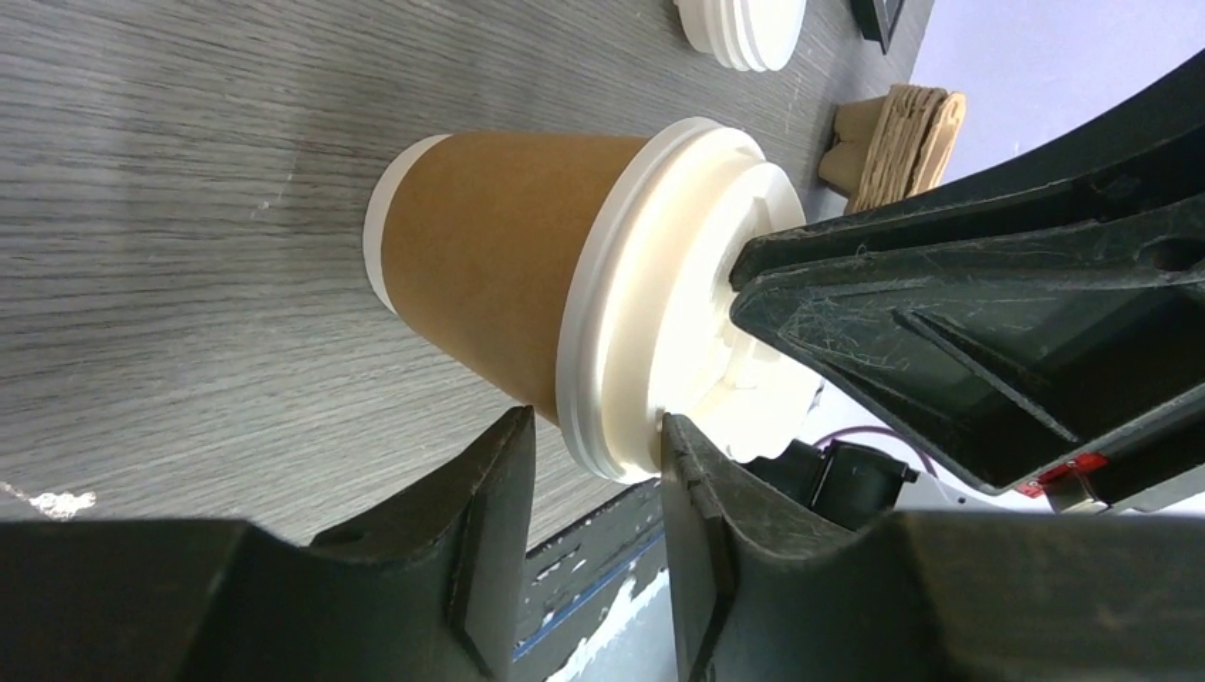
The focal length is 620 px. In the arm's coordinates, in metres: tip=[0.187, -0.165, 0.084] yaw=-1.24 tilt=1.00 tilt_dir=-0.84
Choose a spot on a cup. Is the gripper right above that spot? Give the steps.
Cup: pixel (554, 242)
Where the gripper would land: (383, 326)
Gap right in the picture ≈ -0.004 m
Gap up in the picture ≈ 0.045 m
Picture right, in the arm's axes = (cos(yaw), sin(yaw)) = (cos(-1.24), sin(-1.24)) = (0.325, -0.946)
Picture up, in the arm's axes = (-sin(yaw), cos(yaw)) = (0.946, 0.325)
Move = gap right * picture right + gap up * picture up = -0.004 * (0.325, -0.946) + 0.045 * (0.946, 0.325) = (0.041, 0.018) m
Goal = tip + move = (0.187, -0.165) + (0.041, 0.018) = (0.228, -0.147) m
Distance to move = sqrt(0.041^2 + 0.018^2) = 0.045 m
Lined up (within 0.02 m)? 0.045 >= 0.02, so no
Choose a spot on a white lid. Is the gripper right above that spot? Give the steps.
White lid: pixel (738, 29)
Where the gripper would land: (383, 326)
Gap right in the picture ≈ 0.168 m
Gap up in the picture ≈ 0.073 m
Picture right, in the arm's axes = (cos(yaw), sin(yaw)) = (cos(-1.24), sin(-1.24)) = (0.325, -0.946)
Picture up, in the arm's axes = (-sin(yaw), cos(yaw)) = (0.946, 0.325)
Move = gap right * picture right + gap up * picture up = 0.168 * (0.325, -0.946) + 0.073 * (0.946, 0.325) = (0.124, -0.135) m
Goal = tip + move = (0.187, -0.165) + (0.124, -0.135) = (0.311, -0.300) m
Distance to move = sqrt(0.124^2 + (-0.135)^2) = 0.183 m
Lined up (within 0.02 m)? 0.183 >= 0.02, so no
